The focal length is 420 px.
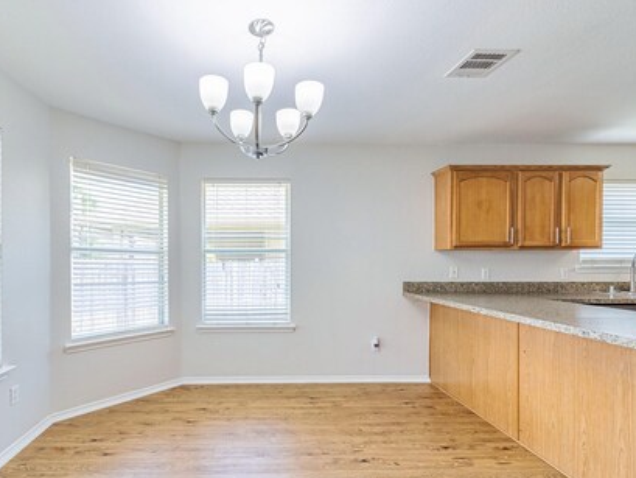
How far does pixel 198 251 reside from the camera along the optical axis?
4116 millimetres

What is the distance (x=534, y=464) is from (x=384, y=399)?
52.7 inches

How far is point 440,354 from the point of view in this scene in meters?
4.24

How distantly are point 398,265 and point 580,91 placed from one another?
6.69ft

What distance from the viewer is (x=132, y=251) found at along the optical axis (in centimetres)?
363

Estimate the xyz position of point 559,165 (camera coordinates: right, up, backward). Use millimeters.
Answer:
(2245, 674, -4437)

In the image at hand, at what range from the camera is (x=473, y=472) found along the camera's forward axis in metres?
2.57

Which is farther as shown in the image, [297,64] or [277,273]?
[277,273]

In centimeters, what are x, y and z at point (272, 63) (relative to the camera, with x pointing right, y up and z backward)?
(-28, 102, -250)

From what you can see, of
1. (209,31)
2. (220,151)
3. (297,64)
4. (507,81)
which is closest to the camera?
(209,31)

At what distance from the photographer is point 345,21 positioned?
2139mm

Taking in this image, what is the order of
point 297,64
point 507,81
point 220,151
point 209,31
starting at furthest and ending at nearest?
point 220,151
point 507,81
point 297,64
point 209,31

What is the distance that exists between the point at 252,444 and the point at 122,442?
908 millimetres

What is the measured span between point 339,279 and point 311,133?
1487 mm

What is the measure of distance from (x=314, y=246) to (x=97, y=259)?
2.11 meters

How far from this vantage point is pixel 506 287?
4.60 m

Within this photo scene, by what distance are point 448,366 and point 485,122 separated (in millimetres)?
2200

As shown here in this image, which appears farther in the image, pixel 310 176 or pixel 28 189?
pixel 310 176

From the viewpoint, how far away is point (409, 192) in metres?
4.56

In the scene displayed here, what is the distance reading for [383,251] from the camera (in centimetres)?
449

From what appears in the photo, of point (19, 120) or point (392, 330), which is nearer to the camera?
point (19, 120)

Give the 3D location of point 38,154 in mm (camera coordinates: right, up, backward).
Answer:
(-2081, 623, -2874)

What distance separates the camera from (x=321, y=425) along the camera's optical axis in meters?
3.13
